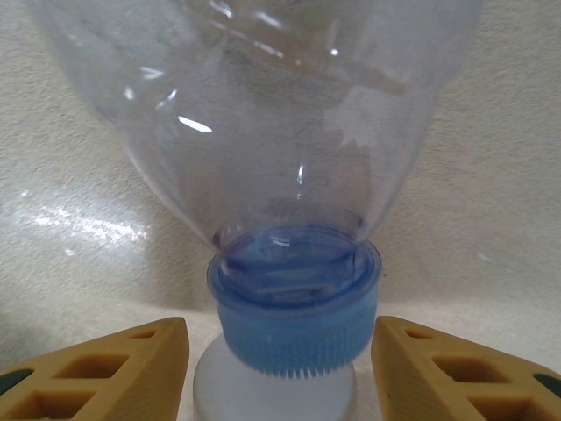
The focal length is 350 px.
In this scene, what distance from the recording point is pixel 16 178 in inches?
3.44

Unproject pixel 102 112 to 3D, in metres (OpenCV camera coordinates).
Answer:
(-0.042, -0.023, 0.081)

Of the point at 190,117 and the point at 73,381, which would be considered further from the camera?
the point at 190,117

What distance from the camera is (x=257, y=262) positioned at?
0.064m

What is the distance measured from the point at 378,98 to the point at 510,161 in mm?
38

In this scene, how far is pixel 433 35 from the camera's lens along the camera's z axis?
0.075 m

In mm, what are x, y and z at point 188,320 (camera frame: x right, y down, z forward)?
(-28, 34, 106)

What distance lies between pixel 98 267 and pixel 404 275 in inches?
3.46

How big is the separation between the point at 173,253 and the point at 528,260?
0.101 meters

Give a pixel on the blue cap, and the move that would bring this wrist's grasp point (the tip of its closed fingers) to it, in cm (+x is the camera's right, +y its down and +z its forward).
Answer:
(294,320), offset (0.2, -1.5, -3.7)

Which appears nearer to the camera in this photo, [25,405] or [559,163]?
[25,405]

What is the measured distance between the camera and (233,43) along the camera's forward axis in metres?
0.075

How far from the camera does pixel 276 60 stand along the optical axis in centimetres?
7.7

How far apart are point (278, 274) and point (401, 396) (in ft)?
0.133

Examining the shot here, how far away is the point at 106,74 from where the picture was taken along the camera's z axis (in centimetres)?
7.8

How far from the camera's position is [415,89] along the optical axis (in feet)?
0.260

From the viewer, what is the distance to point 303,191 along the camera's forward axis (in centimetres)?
8.9

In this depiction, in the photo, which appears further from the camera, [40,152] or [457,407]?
[40,152]
